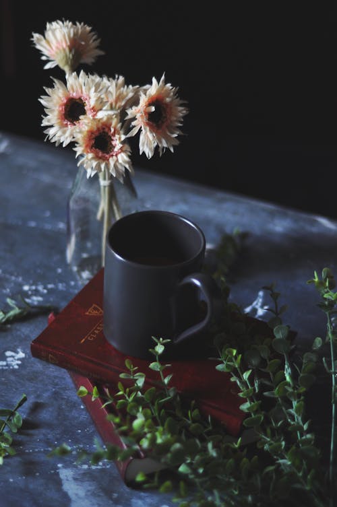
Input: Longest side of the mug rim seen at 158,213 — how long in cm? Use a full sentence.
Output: The true length of the mug rim seen at 158,213, not its pixel size, is 8.1 centimeters.
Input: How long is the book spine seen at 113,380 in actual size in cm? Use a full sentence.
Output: Judging from the image, the book spine seen at 113,380 is about 18.0 centimeters long.
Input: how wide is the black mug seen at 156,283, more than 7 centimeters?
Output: yes
